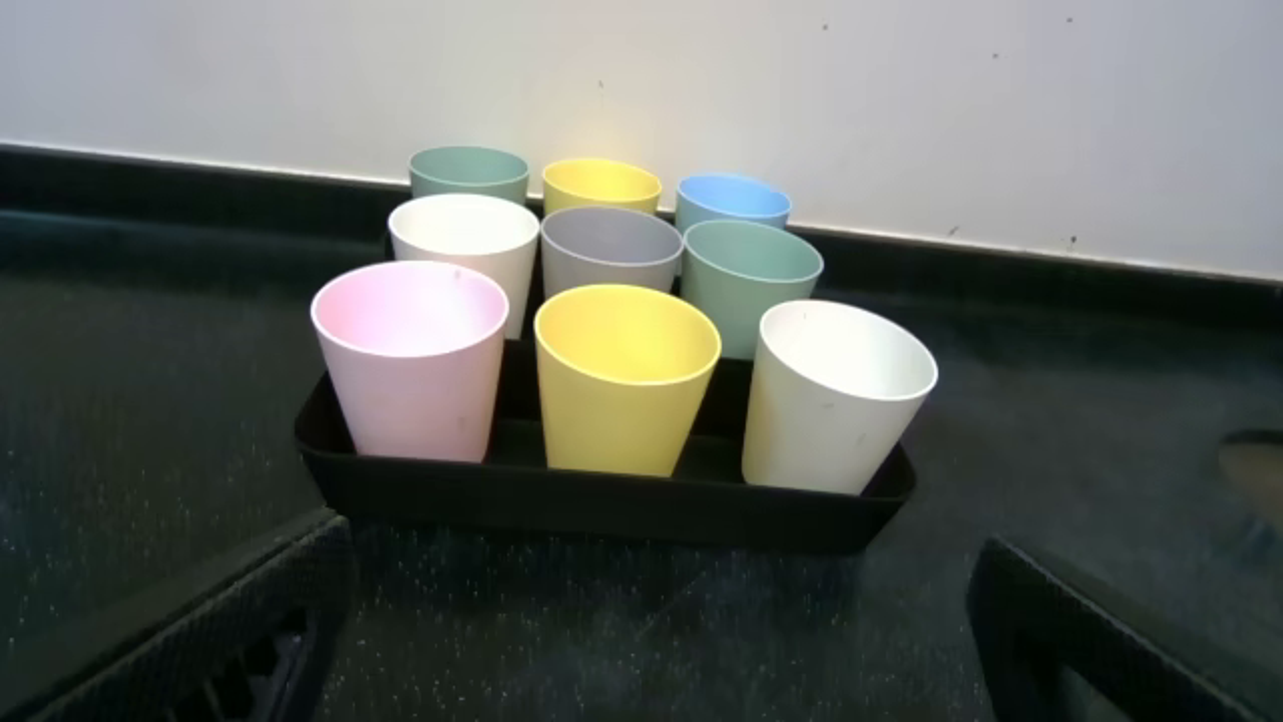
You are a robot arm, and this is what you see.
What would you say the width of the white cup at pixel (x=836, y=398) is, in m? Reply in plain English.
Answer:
The estimated width of the white cup at pixel (x=836, y=398) is 0.069 metres.
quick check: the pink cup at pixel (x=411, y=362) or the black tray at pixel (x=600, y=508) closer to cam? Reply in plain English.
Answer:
Between the pink cup at pixel (x=411, y=362) and the black tray at pixel (x=600, y=508), the one that comes first in depth is the pink cup.
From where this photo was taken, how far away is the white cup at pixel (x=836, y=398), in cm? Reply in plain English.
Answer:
The white cup at pixel (x=836, y=398) is at a depth of 25.8 centimetres.
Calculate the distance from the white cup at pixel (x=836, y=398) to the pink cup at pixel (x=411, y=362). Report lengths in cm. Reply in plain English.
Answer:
From the white cup at pixel (x=836, y=398) to the pink cup at pixel (x=411, y=362) it is 16.3 centimetres.
